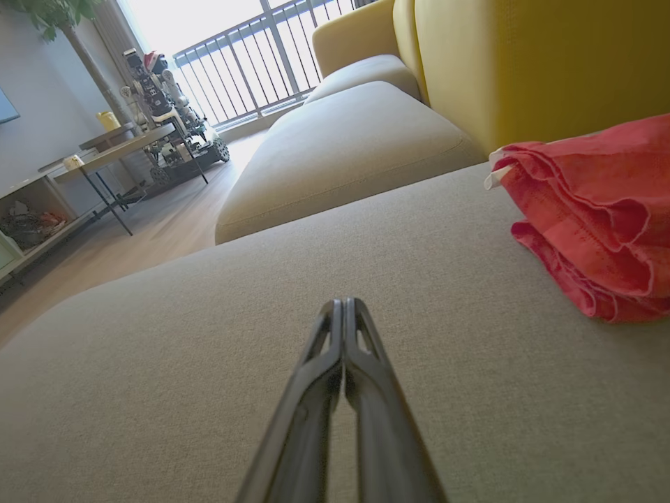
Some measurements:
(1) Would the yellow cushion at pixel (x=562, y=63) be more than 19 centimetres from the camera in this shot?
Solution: Yep
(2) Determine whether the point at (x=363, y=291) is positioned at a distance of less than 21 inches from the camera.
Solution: Yep
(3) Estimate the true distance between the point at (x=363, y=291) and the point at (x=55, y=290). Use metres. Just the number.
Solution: 2.074
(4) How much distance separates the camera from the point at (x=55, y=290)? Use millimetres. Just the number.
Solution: 1745
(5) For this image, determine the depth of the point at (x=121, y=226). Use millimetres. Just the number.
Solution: 2293
